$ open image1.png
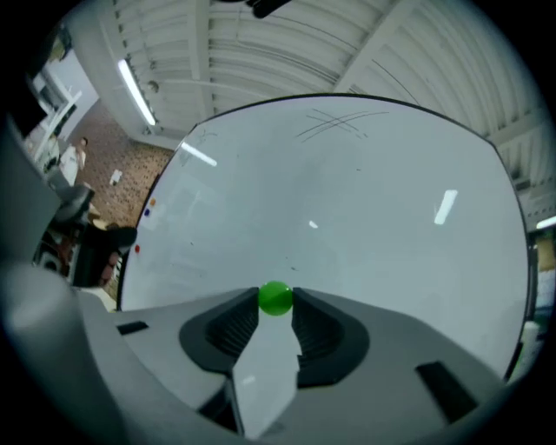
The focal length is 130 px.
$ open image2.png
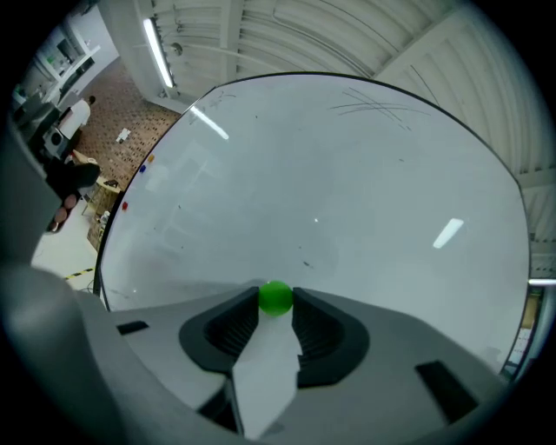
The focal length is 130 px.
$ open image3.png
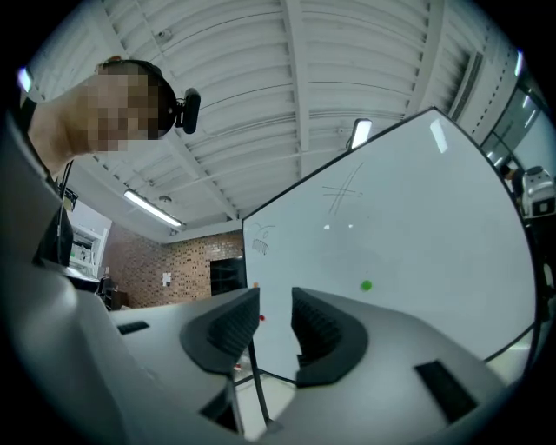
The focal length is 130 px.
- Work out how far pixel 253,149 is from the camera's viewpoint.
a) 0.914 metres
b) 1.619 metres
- b) 1.619 metres
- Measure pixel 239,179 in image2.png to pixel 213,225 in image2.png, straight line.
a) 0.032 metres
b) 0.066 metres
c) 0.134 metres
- b) 0.066 metres
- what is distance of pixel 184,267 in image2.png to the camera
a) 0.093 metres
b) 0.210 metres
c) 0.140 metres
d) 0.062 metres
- c) 0.140 metres
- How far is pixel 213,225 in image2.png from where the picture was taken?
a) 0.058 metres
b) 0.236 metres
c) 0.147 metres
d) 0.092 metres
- c) 0.147 metres
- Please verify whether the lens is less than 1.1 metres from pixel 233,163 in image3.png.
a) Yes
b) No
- b) No
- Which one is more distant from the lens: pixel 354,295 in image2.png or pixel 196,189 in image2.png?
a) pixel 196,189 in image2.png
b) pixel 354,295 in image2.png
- a) pixel 196,189 in image2.png
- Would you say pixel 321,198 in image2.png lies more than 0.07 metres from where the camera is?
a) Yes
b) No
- a) Yes
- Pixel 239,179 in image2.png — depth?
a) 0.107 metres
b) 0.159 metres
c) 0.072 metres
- b) 0.159 metres
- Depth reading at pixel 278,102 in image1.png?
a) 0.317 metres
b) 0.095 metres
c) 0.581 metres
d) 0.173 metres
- a) 0.317 metres
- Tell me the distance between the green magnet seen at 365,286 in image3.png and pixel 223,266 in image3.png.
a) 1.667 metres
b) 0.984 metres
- a) 1.667 metres
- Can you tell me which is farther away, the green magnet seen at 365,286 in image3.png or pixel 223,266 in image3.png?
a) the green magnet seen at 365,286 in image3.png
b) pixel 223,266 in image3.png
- b) pixel 223,266 in image3.png
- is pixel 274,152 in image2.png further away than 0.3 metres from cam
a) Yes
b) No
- b) No
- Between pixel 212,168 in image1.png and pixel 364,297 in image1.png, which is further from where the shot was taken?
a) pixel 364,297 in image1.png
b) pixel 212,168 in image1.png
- b) pixel 212,168 in image1.png
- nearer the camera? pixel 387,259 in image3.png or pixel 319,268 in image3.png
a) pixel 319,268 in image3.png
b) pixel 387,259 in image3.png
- b) pixel 387,259 in image3.png
